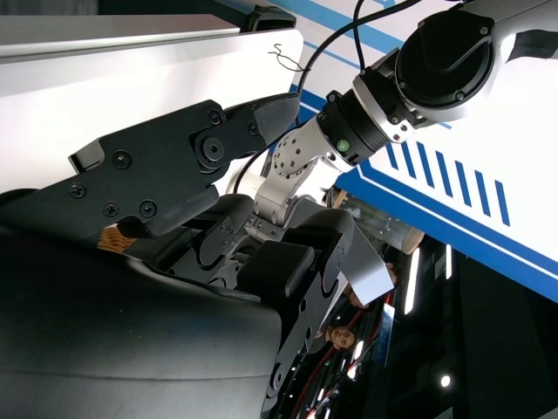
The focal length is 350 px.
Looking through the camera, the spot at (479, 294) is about 3.69m away.
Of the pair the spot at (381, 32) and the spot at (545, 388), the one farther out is the spot at (545, 388).
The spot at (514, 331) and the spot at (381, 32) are 3.12m apart.
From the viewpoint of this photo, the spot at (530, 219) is 1.03m away.
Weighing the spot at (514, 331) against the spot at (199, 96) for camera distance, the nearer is the spot at (199, 96).
